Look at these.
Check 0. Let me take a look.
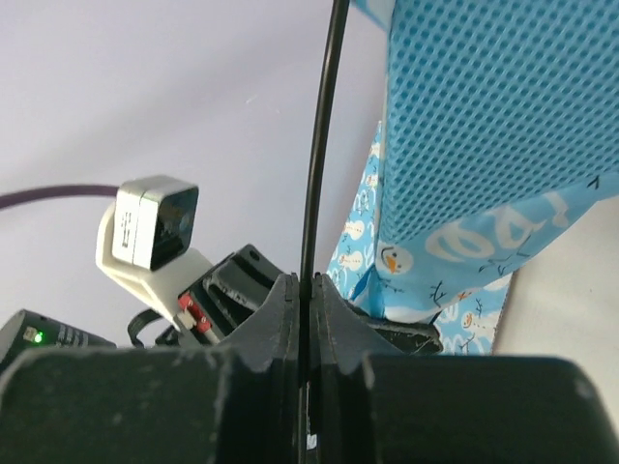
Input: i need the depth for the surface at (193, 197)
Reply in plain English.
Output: The depth of the surface at (193, 197) is 8.3 inches.
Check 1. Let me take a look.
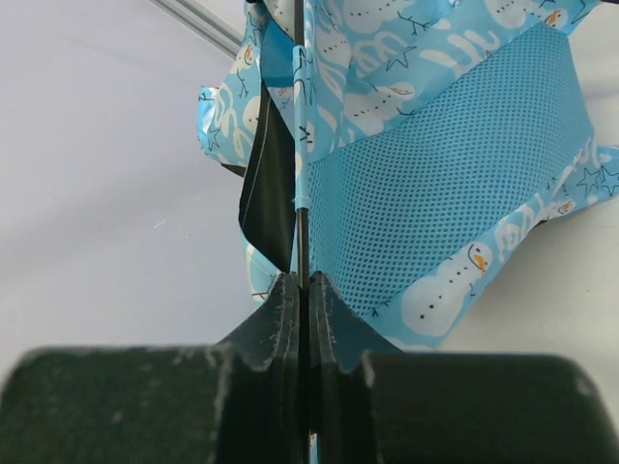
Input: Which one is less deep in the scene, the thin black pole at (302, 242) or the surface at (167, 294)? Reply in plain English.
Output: Depth-wise, of the thin black pole at (302, 242) and the surface at (167, 294), the nearer is the thin black pole at (302, 242).
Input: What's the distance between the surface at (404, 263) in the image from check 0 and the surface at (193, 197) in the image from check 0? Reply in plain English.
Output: The surface at (193, 197) in the image from check 0 lies at a distance from the surface at (404, 263) in the image from check 0 of about 4.7 inches.
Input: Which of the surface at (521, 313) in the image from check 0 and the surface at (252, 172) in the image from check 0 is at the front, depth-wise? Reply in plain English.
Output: For the surface at (521, 313) in the image from check 0 versus the surface at (252, 172) in the image from check 0, closer to the camera is the surface at (521, 313) in the image from check 0.
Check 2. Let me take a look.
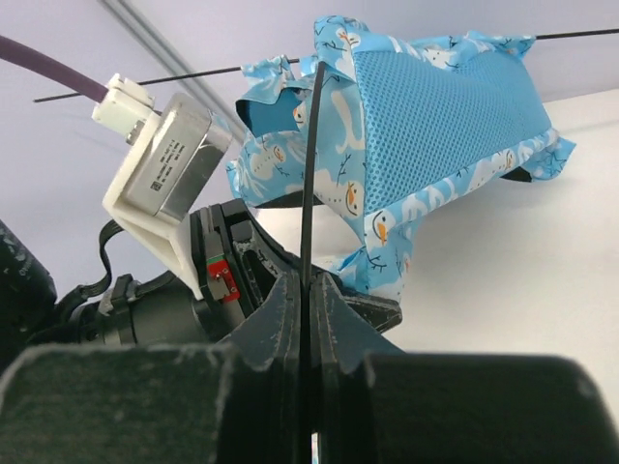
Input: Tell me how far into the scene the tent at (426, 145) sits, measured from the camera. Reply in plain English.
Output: The tent at (426, 145) sits 8.9 inches from the camera.
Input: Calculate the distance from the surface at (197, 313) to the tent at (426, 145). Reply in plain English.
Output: The distance separating the surface at (197, 313) and the tent at (426, 145) is roughly 6.4 inches.
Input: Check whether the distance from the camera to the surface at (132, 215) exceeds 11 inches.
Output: Nope
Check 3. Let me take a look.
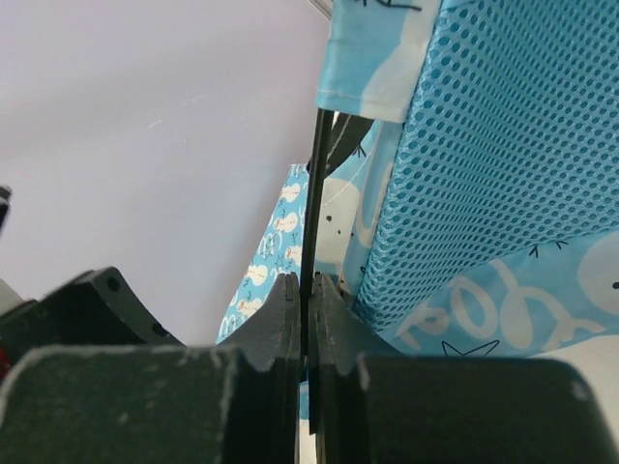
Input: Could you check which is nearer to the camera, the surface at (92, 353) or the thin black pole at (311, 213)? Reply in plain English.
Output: In the comparison between the surface at (92, 353) and the thin black pole at (311, 213), the closer to the camera is the surface at (92, 353).
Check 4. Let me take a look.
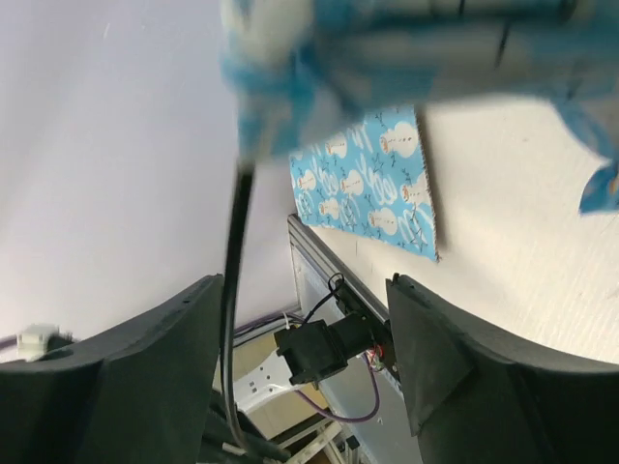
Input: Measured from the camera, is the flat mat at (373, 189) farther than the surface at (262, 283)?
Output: Nope
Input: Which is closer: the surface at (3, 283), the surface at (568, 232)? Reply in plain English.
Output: When the surface at (3, 283) and the surface at (568, 232) are compared by distance to the camera, the closer is the surface at (568, 232).
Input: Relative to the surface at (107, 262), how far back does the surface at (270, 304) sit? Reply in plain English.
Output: The front-to-back separation from the surface at (107, 262) back to the surface at (270, 304) is 10.5 inches.
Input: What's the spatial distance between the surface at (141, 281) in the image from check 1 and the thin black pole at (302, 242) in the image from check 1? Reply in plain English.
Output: A string stretched from the surface at (141, 281) in the image from check 1 to the thin black pole at (302, 242) in the image from check 1 would measure 20.0 inches.
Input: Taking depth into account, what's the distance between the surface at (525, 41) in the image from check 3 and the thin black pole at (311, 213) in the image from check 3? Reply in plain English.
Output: A straight line from the surface at (525, 41) in the image from check 3 to the thin black pole at (311, 213) in the image from check 3 would be 3.7 inches long.
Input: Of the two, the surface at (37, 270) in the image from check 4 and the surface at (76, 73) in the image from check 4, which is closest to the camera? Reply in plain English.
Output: Weighing the surface at (37, 270) in the image from check 4 against the surface at (76, 73) in the image from check 4 for camera distance, the nearer is the surface at (76, 73) in the image from check 4.
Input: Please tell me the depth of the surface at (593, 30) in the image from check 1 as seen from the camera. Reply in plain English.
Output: From where the picture was taken, the surface at (593, 30) in the image from check 1 is about 15.4 inches away.
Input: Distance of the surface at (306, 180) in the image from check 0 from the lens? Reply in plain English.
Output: The surface at (306, 180) in the image from check 0 lies at roughly 26.1 inches from the camera.
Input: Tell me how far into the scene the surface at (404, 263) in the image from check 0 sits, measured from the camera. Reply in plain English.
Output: From where the picture was taken, the surface at (404, 263) in the image from check 0 is about 6.4 inches away.
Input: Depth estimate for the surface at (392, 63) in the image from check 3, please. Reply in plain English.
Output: Relative to the camera, the surface at (392, 63) in the image from check 3 sits at a depth of 4.2 inches.
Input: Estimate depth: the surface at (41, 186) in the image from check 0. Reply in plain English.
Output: Looking through the camera, the surface at (41, 186) in the image from check 0 is about 20.0 inches away.
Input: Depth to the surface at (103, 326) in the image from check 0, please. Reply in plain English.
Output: The camera sees the surface at (103, 326) in the image from check 0 at a depth of 22.8 inches.
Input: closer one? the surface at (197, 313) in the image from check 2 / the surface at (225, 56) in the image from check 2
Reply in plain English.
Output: Of the two, the surface at (197, 313) in the image from check 2 and the surface at (225, 56) in the image from check 2, the one nearest the camera is the surface at (197, 313) in the image from check 2.
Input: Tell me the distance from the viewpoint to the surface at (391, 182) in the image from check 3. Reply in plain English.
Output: The photo places the surface at (391, 182) in the image from check 3 at a depth of 5.0 inches.
